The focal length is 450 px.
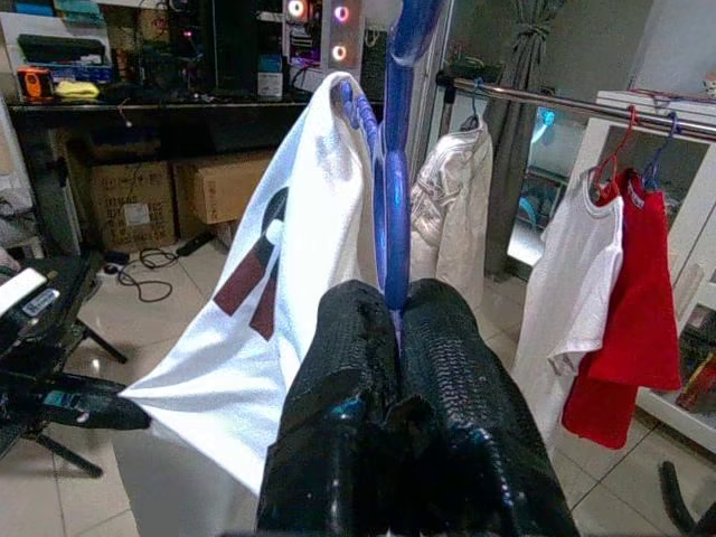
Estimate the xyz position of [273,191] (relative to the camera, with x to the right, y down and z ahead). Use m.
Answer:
(-0.055, -0.047, 0.288)

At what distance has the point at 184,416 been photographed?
1.002 feet

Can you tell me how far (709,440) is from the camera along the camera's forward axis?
3.623 feet

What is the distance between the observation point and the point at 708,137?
0.536 meters

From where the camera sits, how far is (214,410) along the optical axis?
303 millimetres

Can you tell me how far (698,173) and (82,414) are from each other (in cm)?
123.2

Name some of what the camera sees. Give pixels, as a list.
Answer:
- hanger (393, 167)

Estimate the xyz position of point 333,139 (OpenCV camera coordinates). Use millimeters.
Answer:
(-9, -47, 168)

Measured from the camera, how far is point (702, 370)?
1.096m

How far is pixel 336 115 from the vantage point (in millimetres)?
175

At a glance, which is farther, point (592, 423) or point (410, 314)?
point (592, 423)

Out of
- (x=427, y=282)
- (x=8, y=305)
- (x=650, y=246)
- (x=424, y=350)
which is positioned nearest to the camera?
(x=424, y=350)

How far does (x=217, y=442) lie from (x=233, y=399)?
0.091 ft

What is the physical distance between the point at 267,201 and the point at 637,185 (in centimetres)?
57.1

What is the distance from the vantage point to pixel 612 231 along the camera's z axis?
0.598 m

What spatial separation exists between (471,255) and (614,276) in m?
0.306

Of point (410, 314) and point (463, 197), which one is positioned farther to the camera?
point (463, 197)

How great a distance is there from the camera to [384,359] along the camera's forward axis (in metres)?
0.069
